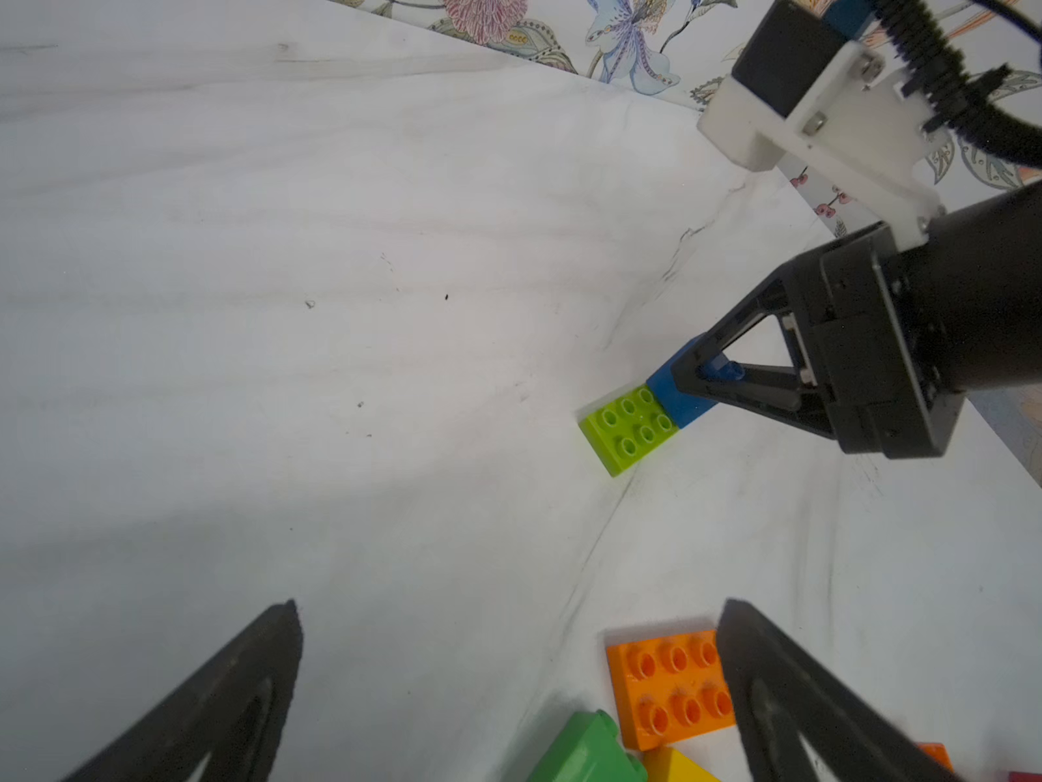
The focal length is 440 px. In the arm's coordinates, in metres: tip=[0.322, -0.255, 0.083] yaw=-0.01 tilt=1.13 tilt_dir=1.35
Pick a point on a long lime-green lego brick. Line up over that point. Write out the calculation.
Long lime-green lego brick: pixel (628, 427)
Spot straight below the gripper: (426, 660)
Error right in the picture ≈ 0.092 m
Error up in the picture ≈ 0.099 m
Picture right, in the arm's axes = (cos(yaw), sin(yaw)) = (cos(-0.01), sin(-0.01)) = (1.000, -0.010)
Picture up, in the arm's axes = (-sin(yaw), cos(yaw)) = (0.010, 1.000)
Move = error right × picture right + error up × picture up = 0.092 × (1.000, -0.010) + 0.099 × (0.010, 1.000) = (0.093, 0.098) m
New position = tip + move = (0.322, -0.255) + (0.093, 0.098) = (0.415, -0.157) m
Distance to move = √(0.093² + 0.098²) = 0.135 m
Lined up already (within 0.02 m)? 0.135 ≥ 0.02, so no
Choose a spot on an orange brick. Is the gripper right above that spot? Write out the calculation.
Orange brick: pixel (671, 691)
Spot straight below the gripper: (426, 660)
Error right in the picture ≈ 0.094 m
Error up in the picture ≈ -0.007 m
Picture right, in the arm's axes = (cos(yaw), sin(yaw)) = (cos(-0.01), sin(-0.01)) = (1.000, -0.010)
Picture up, in the arm's axes = (-sin(yaw), cos(yaw)) = (0.010, 1.000)
Move = error right × picture right + error up × picture up = 0.094 × (1.000, -0.010) + (-0.007) × (0.010, 1.000) = (0.094, -0.008) m
New position = tip + move = (0.322, -0.255) + (0.094, -0.008) = (0.416, -0.263) m
Distance to move = √(0.094² + (-0.008)²) = 0.094 m
Lined up (within 0.02 m)? 0.094 ≥ 0.02, so no
